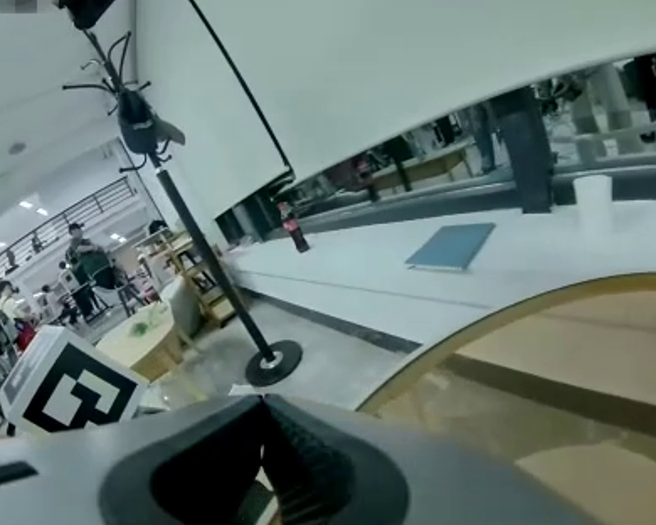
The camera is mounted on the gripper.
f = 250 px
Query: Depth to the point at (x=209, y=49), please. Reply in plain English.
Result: I'd say 0.965 m.
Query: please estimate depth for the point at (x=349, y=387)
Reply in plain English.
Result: I'd say 0.846 m.
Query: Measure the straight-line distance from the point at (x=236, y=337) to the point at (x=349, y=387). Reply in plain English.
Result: I get 0.954 m.
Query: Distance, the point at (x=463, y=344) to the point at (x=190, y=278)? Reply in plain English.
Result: Roughly 2.086 m in a straight line.
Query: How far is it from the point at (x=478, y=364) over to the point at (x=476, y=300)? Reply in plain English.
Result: It comes to 0.307 m.
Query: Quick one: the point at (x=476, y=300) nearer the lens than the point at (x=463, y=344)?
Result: No
